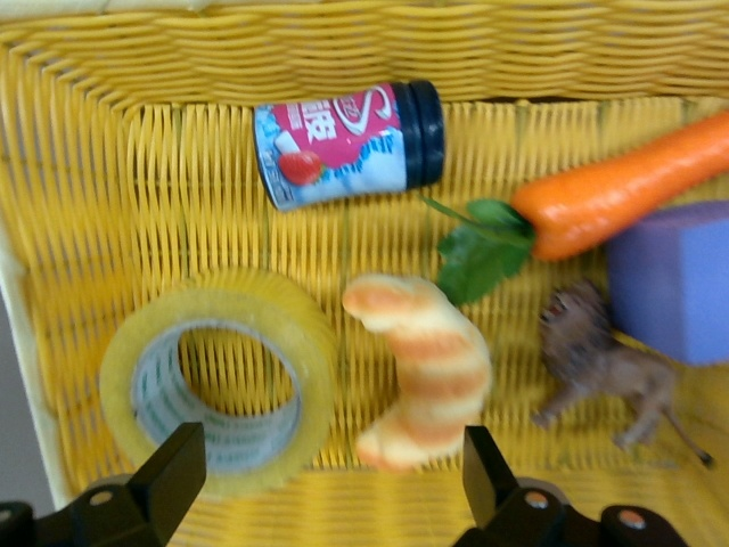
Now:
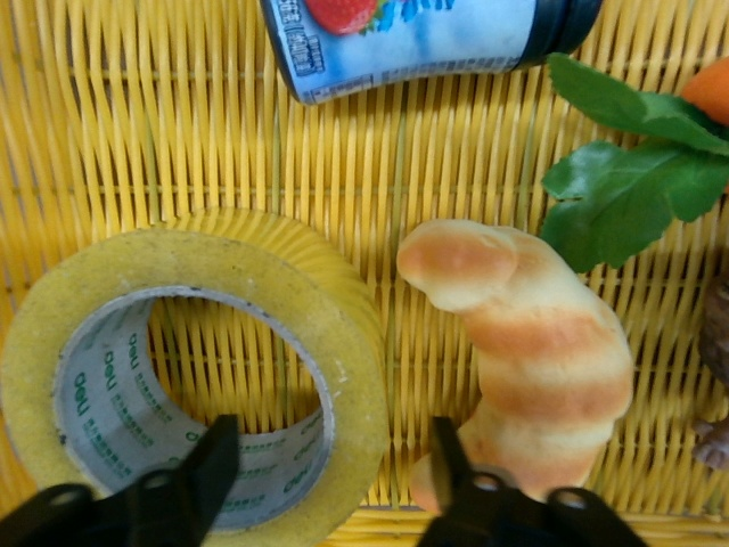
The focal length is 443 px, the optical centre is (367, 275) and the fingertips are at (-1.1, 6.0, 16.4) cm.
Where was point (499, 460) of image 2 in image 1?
[409, 426]
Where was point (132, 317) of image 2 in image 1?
[175, 338]
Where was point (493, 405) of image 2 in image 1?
[405, 391]
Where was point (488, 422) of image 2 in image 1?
[403, 402]
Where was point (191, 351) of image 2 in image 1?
[207, 359]
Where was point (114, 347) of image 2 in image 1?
[161, 357]
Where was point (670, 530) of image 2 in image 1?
[534, 476]
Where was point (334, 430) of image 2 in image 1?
[301, 406]
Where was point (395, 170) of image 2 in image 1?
[342, 241]
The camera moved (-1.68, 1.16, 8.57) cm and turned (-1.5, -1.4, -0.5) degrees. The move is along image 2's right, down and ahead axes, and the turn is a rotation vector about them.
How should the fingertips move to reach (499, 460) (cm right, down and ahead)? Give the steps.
Same point in image 1: (409, 426)
Lens distortion: small
Without the rotation = (409, 426) rotated by (1.5, 1.4, 0.5) degrees = (418, 414)
Parallax in x = 418 - 499 = -81 px
Pixels from centre = 418 - 367 = 51 px
Depth = (focal length * move right - pixels from centre * move ahead) / parallax = (443 * (-1.68) - 51 * 8.57) / (-81) = (-744.24 - 437.07) / (-81) = -1181.31 / (-81) = 14.6 cm
Right of the camera = (x - centre x) * depth / focal length = (499 - 367) * 14.6 / 443 = 4.4 cm
Down from the camera = (y - centre y) * depth / focal length = (460 - 275) * 14.6 / 443 = 6.1 cm
From the fingertips = (right, down, depth) - fingertips = (4.4, 6.1, 14.6) - (-1.1, 6.0, 16.4) = (5.5, 0.1, -1.8) cm
Is that point where the fingertips would close? no
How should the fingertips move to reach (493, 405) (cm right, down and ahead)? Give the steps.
Same point in image 1: (405, 391)
Lens distortion: small
Without the rotation = (405, 391) rotated by (1.5, 1.4, 0.5) degrees = (415, 379)
Parallax in x = 415 - 493 = -78 px
Pixels from centre = 415 - 367 = 48 px
Depth = (focal length * move right - pixels from centre * move ahead) / parallax = (443 * (-1.68) - 48 * 8.57) / (-78) = (-744.24 - 411.36) / (-78) = -1155.6 / (-78) = 14.8 cm
Right of the camera = (x - centre x) * depth / focal length = (493 - 367) * 14.8 / 443 = 4.2 cm
Down from the camera = (y - centre y) * depth / focal length = (405 - 275) * 14.8 / 443 = 4.3 cm
From the fingertips = (right, down, depth) - fingertips = (4.2, 4.3, 14.8) - (-1.1, 6.0, 16.4) = (5.3, -1.7, -1.6) cm
Is that point where the fingertips would close? no
